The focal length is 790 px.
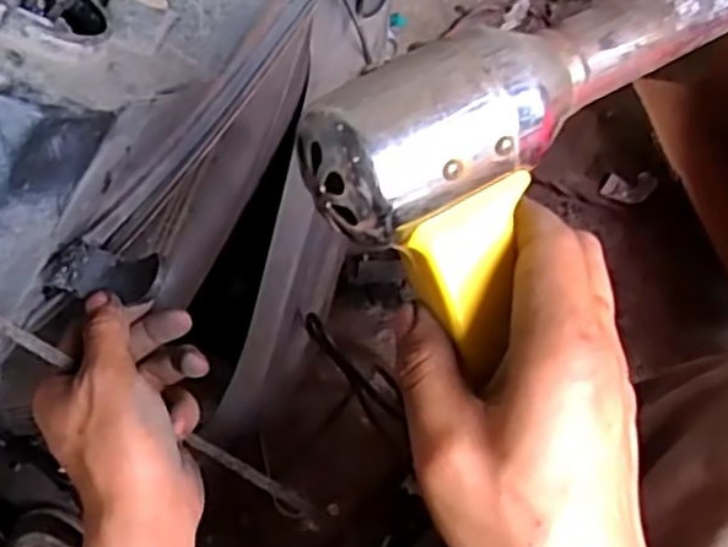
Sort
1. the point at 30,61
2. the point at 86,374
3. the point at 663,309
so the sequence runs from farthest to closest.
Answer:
the point at 663,309 > the point at 86,374 > the point at 30,61

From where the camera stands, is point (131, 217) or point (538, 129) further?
point (131, 217)

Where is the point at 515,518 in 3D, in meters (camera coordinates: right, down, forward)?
(0.045, 0.073, 0.238)

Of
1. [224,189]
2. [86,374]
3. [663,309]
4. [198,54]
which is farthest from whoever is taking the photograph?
[663,309]

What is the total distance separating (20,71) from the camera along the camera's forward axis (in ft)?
1.03

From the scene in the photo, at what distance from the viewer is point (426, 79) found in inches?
9.98

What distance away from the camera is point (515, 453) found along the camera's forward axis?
9.37 inches

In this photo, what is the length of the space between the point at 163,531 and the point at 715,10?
306 mm

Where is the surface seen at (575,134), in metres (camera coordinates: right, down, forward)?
(0.223, -0.148, 0.840)

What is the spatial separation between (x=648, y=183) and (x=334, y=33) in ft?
1.25

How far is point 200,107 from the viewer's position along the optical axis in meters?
0.44

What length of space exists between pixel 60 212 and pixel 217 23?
139mm

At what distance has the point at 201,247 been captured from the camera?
1.605 feet

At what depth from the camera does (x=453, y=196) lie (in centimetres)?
25.8

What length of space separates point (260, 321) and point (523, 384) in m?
0.34

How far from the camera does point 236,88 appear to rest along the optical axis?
459 mm

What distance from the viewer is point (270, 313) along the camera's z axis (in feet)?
1.84

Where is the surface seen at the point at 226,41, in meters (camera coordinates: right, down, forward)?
(-0.076, -0.128, 0.428)

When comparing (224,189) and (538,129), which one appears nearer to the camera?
(538,129)

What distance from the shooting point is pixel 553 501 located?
0.24m

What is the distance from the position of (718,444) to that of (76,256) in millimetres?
318

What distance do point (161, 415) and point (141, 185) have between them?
0.470ft

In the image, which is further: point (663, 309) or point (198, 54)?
point (663, 309)
